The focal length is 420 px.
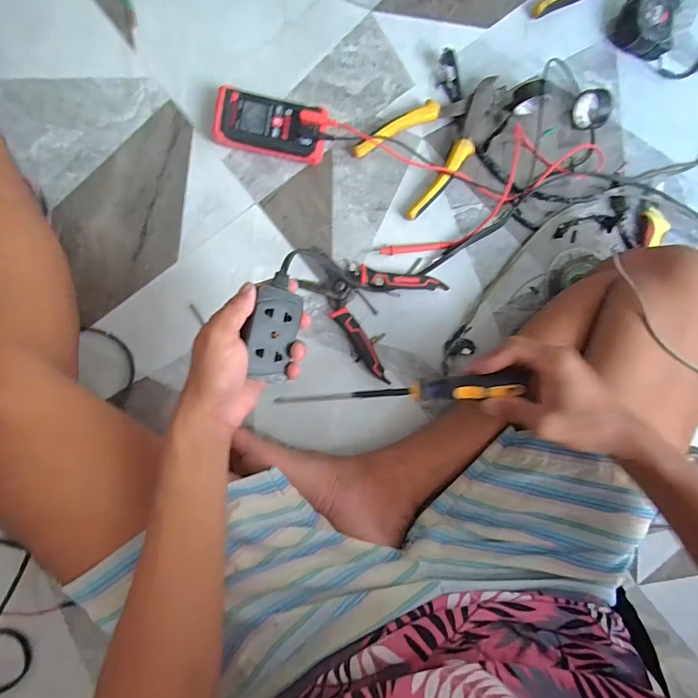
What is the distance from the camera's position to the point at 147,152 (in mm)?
474

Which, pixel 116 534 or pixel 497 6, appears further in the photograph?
pixel 497 6

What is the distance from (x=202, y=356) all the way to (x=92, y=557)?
18.9 cm

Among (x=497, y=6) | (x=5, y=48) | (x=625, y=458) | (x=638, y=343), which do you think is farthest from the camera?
(x=497, y=6)

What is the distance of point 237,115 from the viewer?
18.13 inches

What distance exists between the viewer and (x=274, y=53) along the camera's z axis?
1.636 ft

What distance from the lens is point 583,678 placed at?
0.316 meters

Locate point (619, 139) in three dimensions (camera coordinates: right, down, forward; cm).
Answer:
(34.4, -26.7, 54.0)

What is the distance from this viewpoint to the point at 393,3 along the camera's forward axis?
512mm

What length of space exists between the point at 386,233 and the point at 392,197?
44 millimetres

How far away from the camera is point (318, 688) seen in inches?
12.74

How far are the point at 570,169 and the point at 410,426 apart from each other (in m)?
0.380

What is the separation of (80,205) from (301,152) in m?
0.250

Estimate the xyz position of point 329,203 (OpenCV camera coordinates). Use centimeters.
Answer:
(-2.3, -17.1, 49.8)

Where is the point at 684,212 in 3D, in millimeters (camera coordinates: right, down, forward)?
(430, -174, 543)

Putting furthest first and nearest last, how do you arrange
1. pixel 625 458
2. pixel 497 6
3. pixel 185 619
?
pixel 497 6
pixel 625 458
pixel 185 619

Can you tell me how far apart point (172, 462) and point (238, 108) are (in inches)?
14.88

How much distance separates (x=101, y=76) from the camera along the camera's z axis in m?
0.472

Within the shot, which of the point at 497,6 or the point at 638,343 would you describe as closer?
the point at 638,343

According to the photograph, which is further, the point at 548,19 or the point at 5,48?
the point at 548,19

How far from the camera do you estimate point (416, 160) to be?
507mm

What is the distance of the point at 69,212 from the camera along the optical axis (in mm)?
463

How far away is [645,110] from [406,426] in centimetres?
51.3
